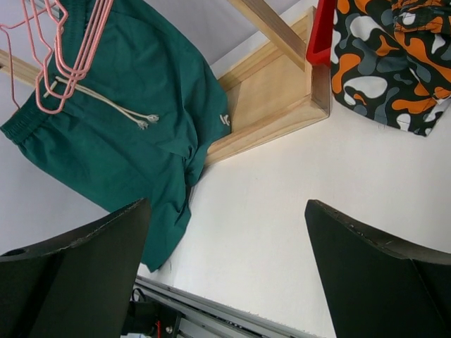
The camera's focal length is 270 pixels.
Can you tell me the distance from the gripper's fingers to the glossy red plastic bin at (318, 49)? 38.5cm.
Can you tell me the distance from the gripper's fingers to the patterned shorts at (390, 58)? 31.7cm.
